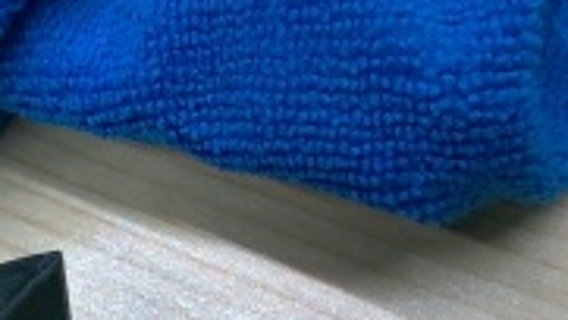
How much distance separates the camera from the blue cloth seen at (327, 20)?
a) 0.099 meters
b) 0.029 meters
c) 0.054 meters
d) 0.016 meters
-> a)
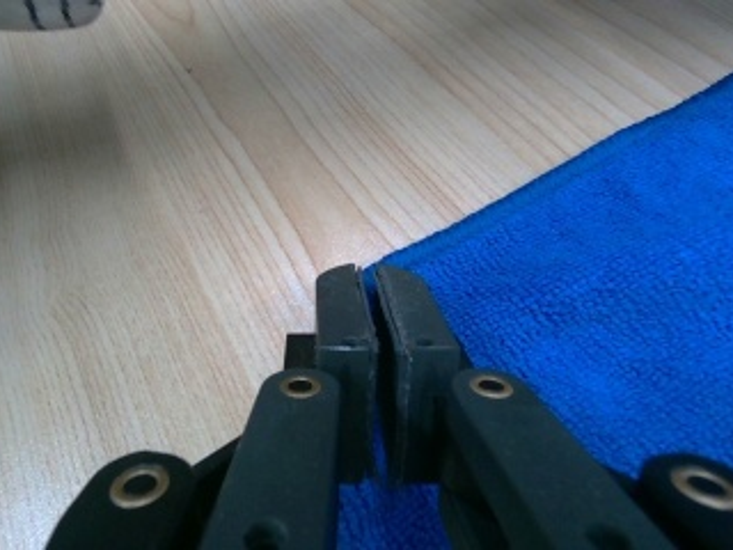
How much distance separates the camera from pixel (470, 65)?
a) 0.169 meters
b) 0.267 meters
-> a)
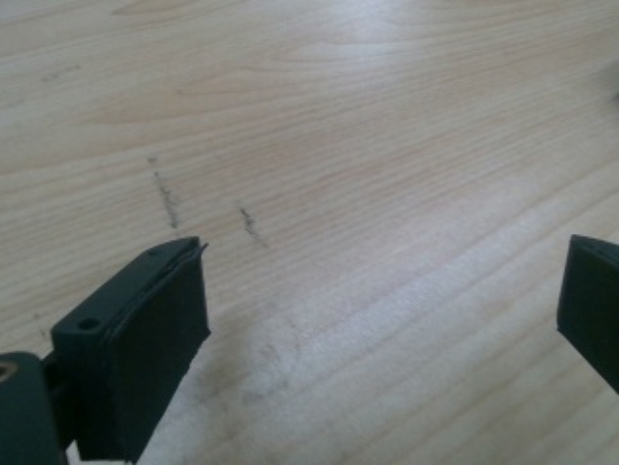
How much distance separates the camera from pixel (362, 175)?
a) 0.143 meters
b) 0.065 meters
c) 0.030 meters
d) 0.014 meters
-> a)
